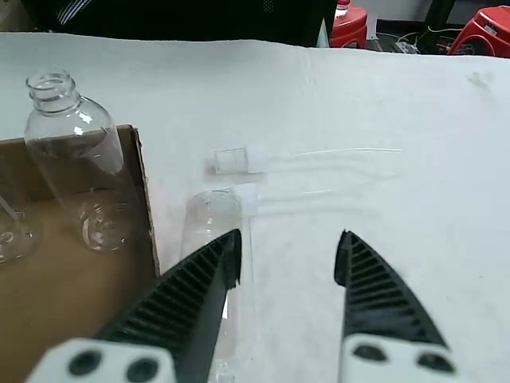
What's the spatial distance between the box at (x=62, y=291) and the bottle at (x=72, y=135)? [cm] 10 cm
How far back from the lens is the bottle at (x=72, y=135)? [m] Its depth is about 0.16 m.
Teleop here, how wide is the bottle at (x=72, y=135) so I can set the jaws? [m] Something like 0.04 m.
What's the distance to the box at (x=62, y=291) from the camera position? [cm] Its depth is about 21 cm.
